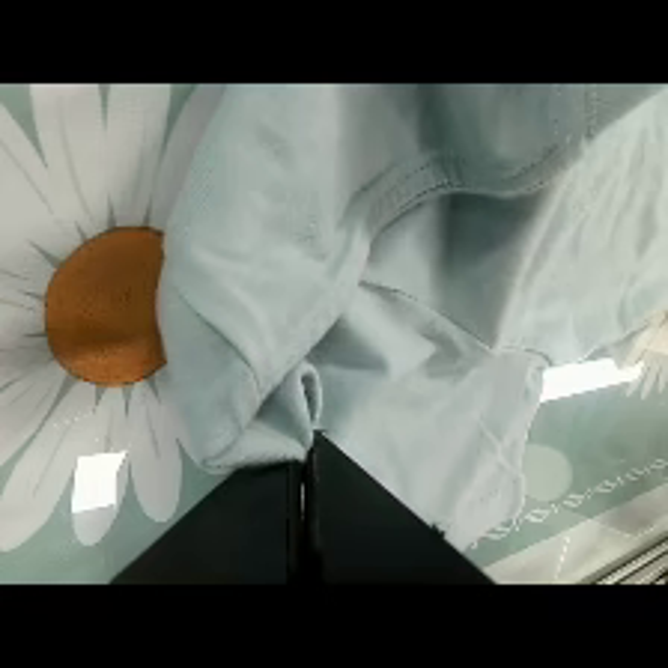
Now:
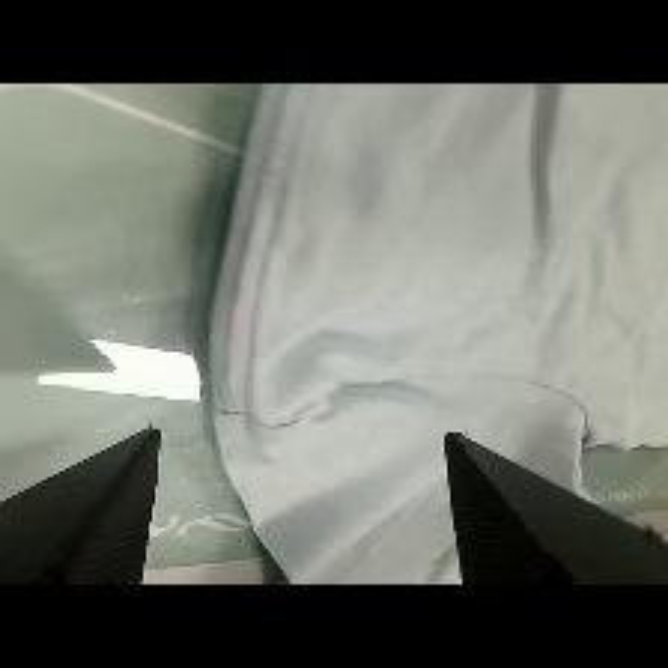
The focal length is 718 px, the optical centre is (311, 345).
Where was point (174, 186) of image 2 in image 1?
out of view
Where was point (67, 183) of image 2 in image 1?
out of view
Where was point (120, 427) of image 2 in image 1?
out of view
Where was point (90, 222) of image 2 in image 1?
out of view
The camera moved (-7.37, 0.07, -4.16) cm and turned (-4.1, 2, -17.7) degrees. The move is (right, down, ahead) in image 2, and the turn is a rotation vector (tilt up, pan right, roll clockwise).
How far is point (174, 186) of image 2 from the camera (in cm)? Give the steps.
In image 1: out of view, so can't triangulate
Depth by eye ≈ 15.6 cm
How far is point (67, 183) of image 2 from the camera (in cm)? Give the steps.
In image 1: out of view, so can't triangulate
Depth by eye ≈ 14.3 cm
